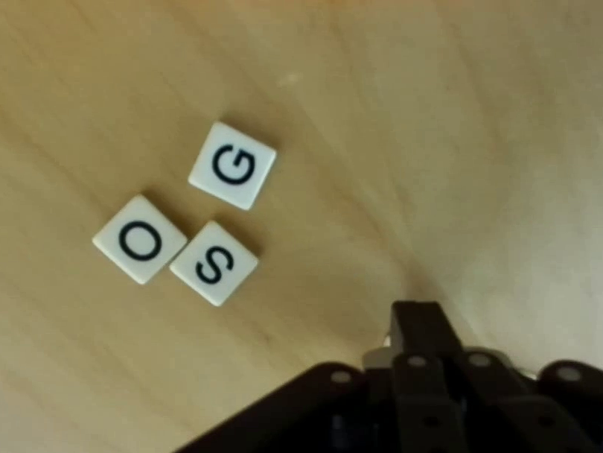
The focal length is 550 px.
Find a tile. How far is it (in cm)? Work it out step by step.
Position in the image: (141, 241)
Opposite edges: (115, 216), (164, 264)
Apparent span = √((164 − 115)² + (264 − 216)²) = 69 px
Actual span ≈ 1.8 cm
Depth = focal length × actual span / apparent span = 550 × 1.8 / 69 = 14.3 cm
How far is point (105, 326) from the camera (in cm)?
16.0
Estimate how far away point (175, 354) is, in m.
0.17
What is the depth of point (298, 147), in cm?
15.6
